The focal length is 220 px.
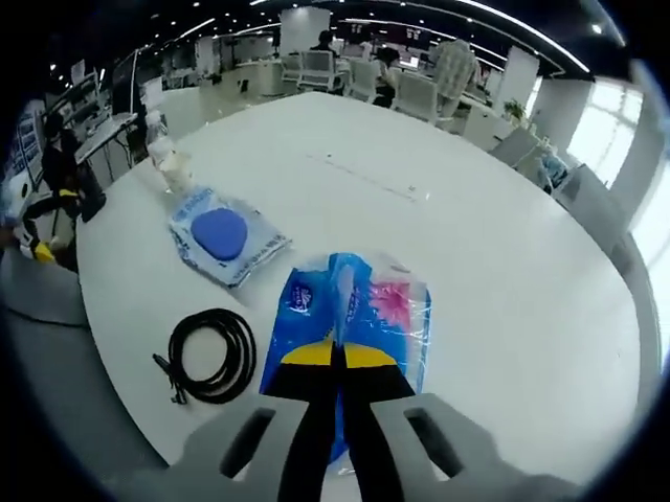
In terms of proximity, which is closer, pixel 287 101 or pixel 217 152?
pixel 217 152

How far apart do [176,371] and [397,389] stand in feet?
0.787

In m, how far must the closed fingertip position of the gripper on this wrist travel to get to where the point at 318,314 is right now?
0.029

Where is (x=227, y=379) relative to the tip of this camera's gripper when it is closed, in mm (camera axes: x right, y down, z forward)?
(-125, 79, 47)

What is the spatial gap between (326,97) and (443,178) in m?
0.681

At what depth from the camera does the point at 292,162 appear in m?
0.427

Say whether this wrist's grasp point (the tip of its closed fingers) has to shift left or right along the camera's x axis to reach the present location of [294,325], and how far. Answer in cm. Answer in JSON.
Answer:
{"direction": "left", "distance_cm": 4.1}

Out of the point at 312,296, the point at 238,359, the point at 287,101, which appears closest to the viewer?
the point at 312,296

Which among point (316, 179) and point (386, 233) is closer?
point (386, 233)

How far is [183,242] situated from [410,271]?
0.337 m

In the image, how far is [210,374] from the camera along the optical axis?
0.591ft

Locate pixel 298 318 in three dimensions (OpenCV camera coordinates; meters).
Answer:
(-0.027, 0.047, 0.140)

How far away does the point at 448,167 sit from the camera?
1.386 feet

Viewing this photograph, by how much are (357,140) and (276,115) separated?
36.0 centimetres

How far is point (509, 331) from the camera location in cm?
20.2

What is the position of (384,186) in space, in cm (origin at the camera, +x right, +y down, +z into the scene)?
(7.9, -10.6, 37.2)

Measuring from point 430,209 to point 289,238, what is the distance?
22.5 cm

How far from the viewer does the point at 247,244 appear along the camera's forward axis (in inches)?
10.86

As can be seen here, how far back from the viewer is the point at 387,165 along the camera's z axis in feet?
1.364

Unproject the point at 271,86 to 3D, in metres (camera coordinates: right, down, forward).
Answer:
(-0.885, -2.113, 2.238)

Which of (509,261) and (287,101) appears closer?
(509,261)

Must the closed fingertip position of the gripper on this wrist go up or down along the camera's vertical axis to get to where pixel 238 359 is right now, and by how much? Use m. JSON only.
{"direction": "down", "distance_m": 0.060}

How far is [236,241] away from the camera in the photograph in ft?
0.916

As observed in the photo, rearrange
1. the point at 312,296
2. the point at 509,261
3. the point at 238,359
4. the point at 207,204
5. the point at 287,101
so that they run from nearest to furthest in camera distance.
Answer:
the point at 312,296 < the point at 238,359 < the point at 509,261 < the point at 207,204 < the point at 287,101

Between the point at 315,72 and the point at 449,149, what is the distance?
2.217 m

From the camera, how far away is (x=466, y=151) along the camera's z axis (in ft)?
1.595

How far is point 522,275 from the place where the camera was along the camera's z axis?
0.250 m
